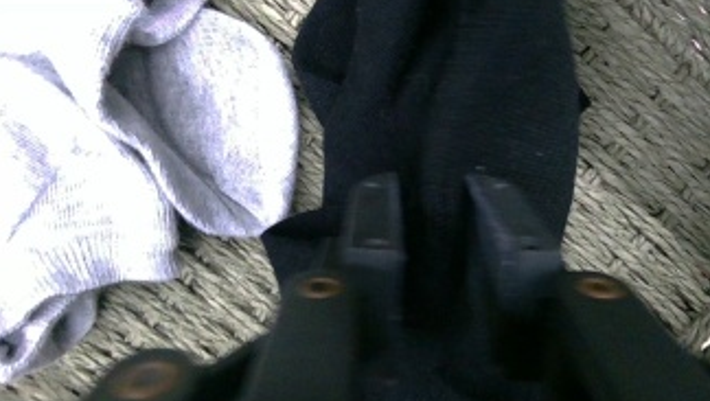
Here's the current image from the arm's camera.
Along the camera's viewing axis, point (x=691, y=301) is 15.2cm out.
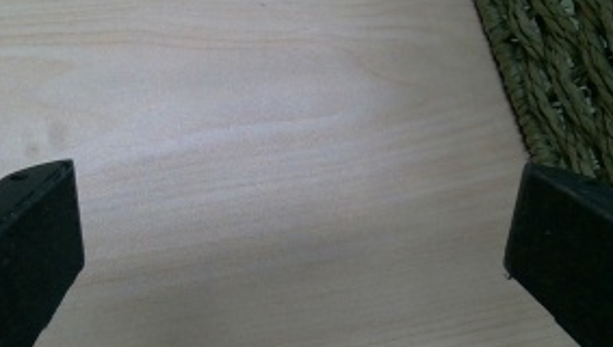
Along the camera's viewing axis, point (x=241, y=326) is 13.5cm out.
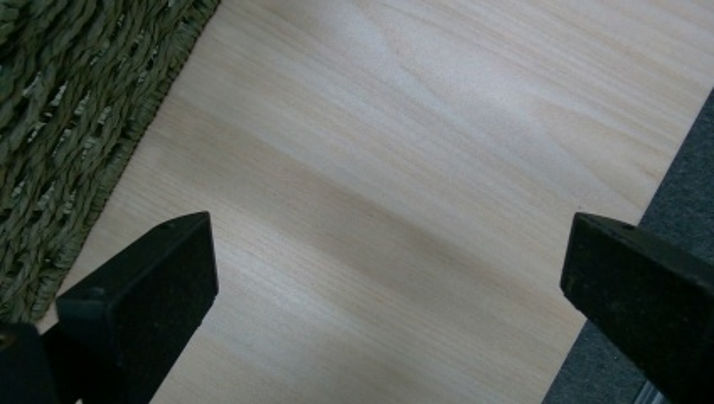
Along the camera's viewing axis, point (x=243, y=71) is 15.0cm out.
